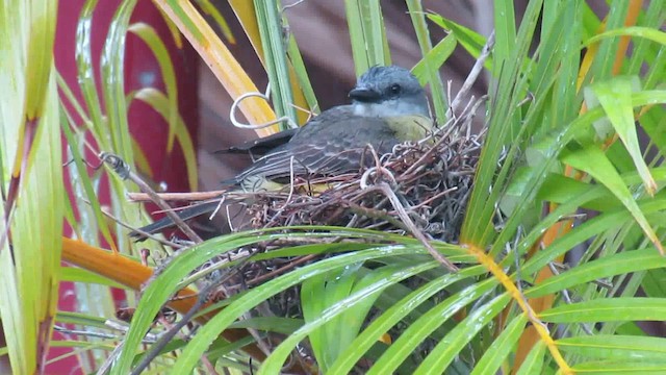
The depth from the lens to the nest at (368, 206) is 71 centimeters.
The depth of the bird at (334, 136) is 86 centimeters.
